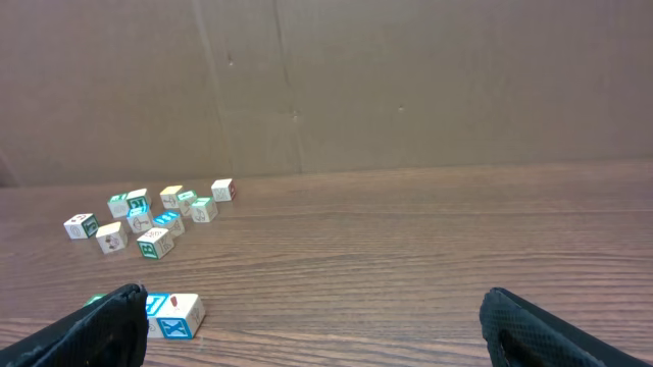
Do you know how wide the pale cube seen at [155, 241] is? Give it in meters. Roughly 0.045m
